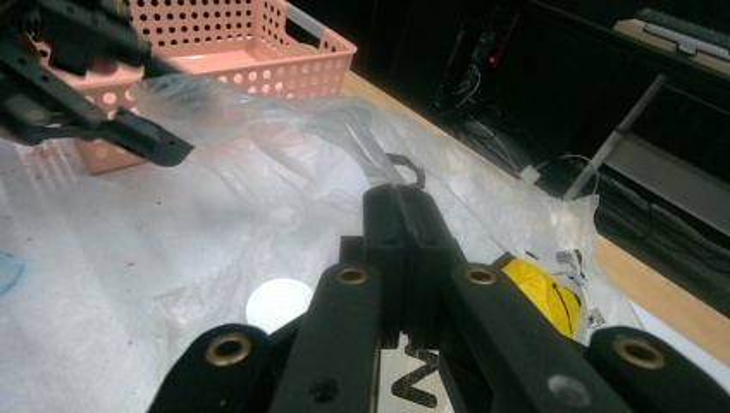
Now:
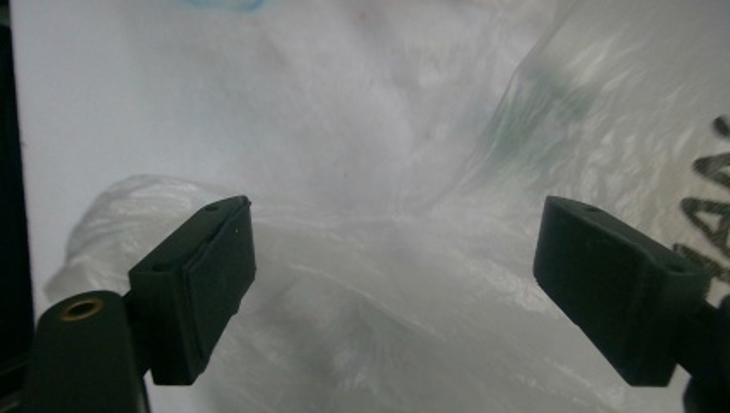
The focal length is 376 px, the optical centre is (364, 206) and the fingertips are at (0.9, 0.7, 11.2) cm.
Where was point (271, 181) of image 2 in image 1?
out of view
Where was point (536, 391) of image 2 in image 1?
out of view
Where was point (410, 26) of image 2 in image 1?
[183, 259]
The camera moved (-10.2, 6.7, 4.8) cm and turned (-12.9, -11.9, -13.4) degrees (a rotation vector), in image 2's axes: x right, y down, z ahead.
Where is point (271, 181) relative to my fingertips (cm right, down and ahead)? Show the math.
In image 1: out of view, so can't triangulate
Estimated depth ≈ 16.5 cm
Right of the camera = (x - centre x) × depth / focal length = (271 - 364) × 16.5 / 376 = -4.1 cm
Down from the camera = (y - centre y) × depth / focal length = (181 - 206) × 16.5 / 376 = -1.1 cm
Offset = (right, down, depth) - fingertips = (-4.1, -1.1, 16.5) - (0.9, 0.7, 11.2) = (-5.0, -1.8, 5.3) cm
Between the fingers? no
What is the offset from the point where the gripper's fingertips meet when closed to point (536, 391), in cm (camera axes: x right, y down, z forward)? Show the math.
In image 1: out of view, so can't triangulate
Estimated depth ≈ 14.0 cm
Right of the camera = (x - centre x) × depth / focal length = (536 - 364) × 14.0 / 376 = 6.4 cm
Down from the camera = (y - centre y) × depth / focal length = (391 - 206) × 14.0 / 376 = 6.9 cm
Offset = (right, down, depth) - fingertips = (6.4, 6.9, 14.0) - (0.9, 0.7, 11.2) = (5.5, 6.2, 2.8) cm
Between the fingers? no
